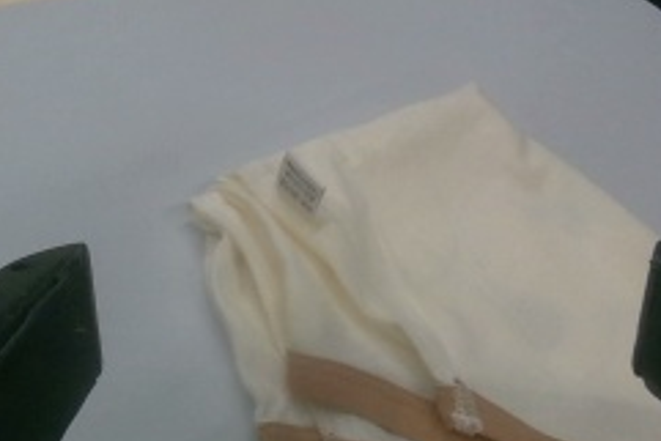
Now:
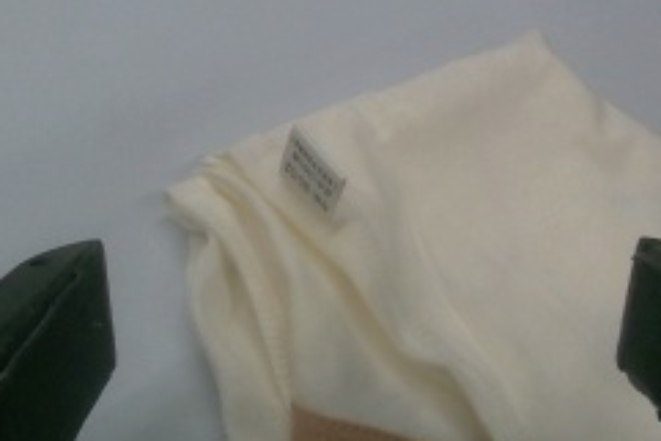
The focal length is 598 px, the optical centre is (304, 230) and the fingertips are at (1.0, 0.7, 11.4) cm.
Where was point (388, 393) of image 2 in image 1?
[356, 342]
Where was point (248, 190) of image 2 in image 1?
[251, 200]
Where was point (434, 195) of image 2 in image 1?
[393, 206]
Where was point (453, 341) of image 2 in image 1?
[405, 309]
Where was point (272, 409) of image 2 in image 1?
[271, 356]
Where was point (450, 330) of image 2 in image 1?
[403, 302]
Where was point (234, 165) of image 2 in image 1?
[240, 183]
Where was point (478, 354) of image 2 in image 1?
[424, 319]
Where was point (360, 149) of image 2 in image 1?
[336, 171]
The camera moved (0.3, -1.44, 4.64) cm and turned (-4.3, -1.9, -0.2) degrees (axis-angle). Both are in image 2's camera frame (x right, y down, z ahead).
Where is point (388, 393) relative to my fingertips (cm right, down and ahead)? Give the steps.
Match in image 1: (356, 342)
Lens distortion: small
Corrected for the turn = (356, 342) rotated by (4.3, 1.9, 0.2) degrees = (375, 297)
Shift in y = 297 - 393 = -96 px
Pixels from centre = 297 - 230 = 67 px
Depth = (focal length · move down - pixels from centre · move ahead) / shift = (598 · (-1.44) - 67 · 4.64) / (-96) = (-861.12 - 310.88) / (-96) = -1172 / (-96) = 12.2 cm
Right of the camera = (x - centre x) · depth / focal length = (388 - 304) · 12.2 / 598 = 1.7 cm
Down from the camera = (y - centre y) · depth / focal length = (393 - 230) · 12.2 / 598 = 3.3 cm
From the fingertips = (right, down, depth) - fingertips = (1.7, 3.3, 12.2) - (1.0, 0.7, 11.4) = (0.7, 2.6, 0.8) cm
Between the fingers? no
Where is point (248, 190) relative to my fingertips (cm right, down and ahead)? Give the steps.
Match in image 1: (251, 200)
Lens distortion: small
Corrected for the turn = (251, 200) rotated by (4.3, 1.9, 0.2) degrees = (271, 155)
Shift in y = 155 - 190 = -35 px
Pixels from centre = 155 - 230 = -75 px
Depth = (focal length · move down - pixels from centre · move ahead) / shift = (598 · (-1.44) - (-75) · 4.64) / (-35) = (-861.12 - (-348)) / (-35) = -513.12 / (-35) = 14.7 cm
Right of the camera = (x - centre x) · depth / focal length = (248 - 304) · 14.7 / 598 = -1.4 cm
Down from the camera = (y - centre y) · depth / focal length = (190 - 230) · 14.7 / 598 = -1.0 cm
From the fingertips = (right, down, depth) - fingertips = (-1.4, -1.0, 14.7) - (1.0, 0.7, 11.4) = (-2.4, -1.7, 3.3) cm
Between the fingers? no
